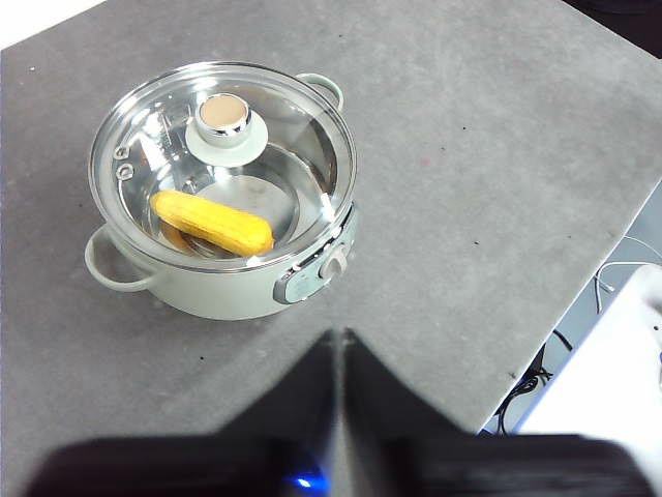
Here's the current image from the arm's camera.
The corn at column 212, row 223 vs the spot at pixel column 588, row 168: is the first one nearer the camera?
Yes
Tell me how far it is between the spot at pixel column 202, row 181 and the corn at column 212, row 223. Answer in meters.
0.133 meters
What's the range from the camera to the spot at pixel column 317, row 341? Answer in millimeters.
508 millimeters
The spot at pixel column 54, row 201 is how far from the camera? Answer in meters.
0.557 meters
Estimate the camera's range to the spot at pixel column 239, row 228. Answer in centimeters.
42.9 centimeters
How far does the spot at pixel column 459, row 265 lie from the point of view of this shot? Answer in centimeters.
56.2 centimeters
